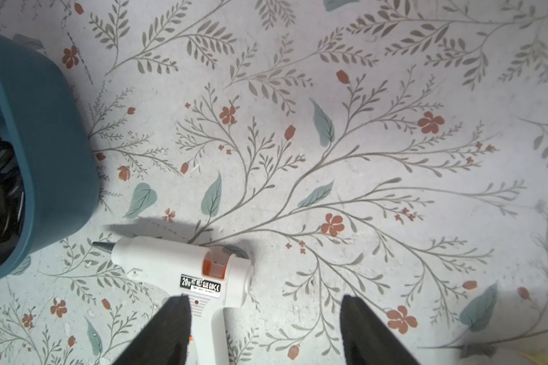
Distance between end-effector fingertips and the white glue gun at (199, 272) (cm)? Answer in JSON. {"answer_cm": 10}
